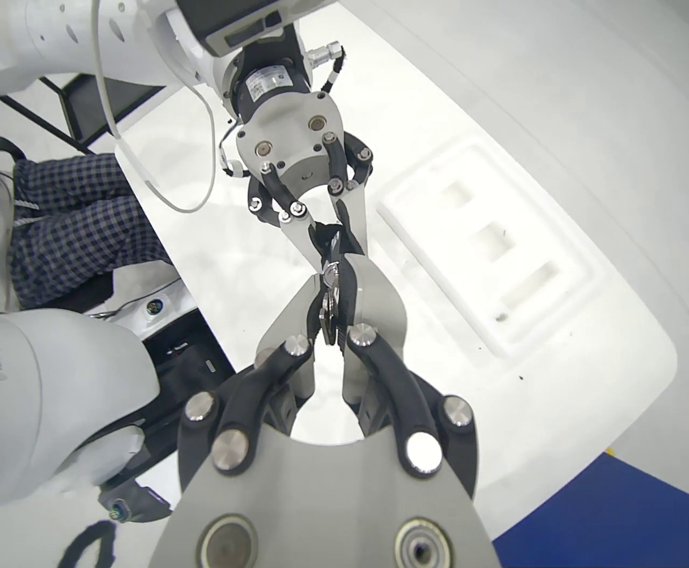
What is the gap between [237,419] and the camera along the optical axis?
0.209 ft

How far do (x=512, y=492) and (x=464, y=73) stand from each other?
1533 millimetres

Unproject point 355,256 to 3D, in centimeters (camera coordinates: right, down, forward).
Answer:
(0.9, -0.9, 11.7)

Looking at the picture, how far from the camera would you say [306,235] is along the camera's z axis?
0.523 ft

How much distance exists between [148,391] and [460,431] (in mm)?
486

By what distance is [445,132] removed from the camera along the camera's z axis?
44.9 centimetres

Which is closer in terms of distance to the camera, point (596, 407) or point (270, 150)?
point (270, 150)

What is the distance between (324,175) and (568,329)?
44.2 cm

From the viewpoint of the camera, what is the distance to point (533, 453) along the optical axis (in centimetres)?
34.8

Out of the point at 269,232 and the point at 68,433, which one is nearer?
the point at 68,433

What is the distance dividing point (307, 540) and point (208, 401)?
0.143 ft

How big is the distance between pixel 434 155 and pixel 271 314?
39.7 centimetres

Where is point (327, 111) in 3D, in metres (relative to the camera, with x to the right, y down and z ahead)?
(-0.005, -0.108, 0.166)

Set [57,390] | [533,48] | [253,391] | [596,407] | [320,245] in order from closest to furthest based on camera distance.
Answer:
[253,391] → [320,245] → [57,390] → [596,407] → [533,48]

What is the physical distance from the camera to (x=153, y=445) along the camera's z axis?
0.67 metres

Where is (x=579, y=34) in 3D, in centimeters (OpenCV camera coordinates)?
(123.8, -121.3, 108.3)

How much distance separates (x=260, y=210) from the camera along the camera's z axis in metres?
0.17

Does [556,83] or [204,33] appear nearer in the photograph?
[204,33]

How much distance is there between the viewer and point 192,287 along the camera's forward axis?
1.497 ft

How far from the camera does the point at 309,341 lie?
0.09 m

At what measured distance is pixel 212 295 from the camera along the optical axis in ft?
1.48

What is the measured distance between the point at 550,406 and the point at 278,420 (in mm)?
464

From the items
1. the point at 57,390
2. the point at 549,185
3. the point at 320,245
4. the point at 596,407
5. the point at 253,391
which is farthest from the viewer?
the point at 549,185
